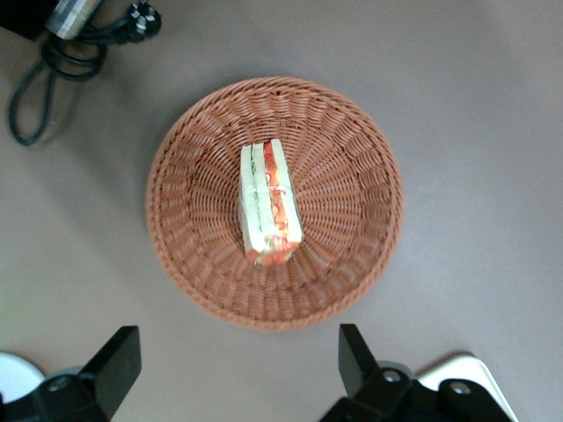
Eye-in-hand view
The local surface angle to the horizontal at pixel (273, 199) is 43 deg.
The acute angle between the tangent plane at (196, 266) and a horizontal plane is 58 deg.
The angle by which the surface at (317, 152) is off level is 1 deg.
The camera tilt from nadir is 10 deg.
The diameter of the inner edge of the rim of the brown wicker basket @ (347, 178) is 0.27 metres.
